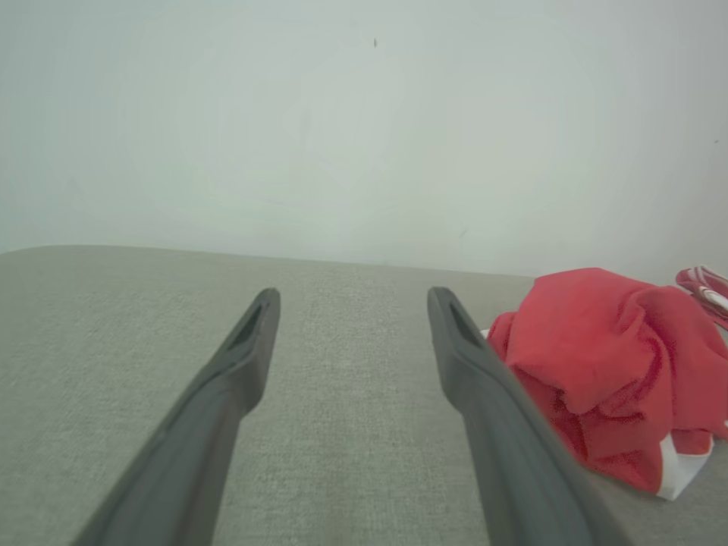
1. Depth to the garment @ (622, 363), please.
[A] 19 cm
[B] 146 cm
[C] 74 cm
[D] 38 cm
A
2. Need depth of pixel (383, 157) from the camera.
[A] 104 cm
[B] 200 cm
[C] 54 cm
C
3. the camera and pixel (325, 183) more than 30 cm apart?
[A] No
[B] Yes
B
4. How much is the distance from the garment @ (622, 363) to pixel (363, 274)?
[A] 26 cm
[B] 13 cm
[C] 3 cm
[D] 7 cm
A
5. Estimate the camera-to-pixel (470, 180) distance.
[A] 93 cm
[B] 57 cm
B
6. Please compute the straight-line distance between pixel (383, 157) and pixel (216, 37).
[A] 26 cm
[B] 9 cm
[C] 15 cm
A
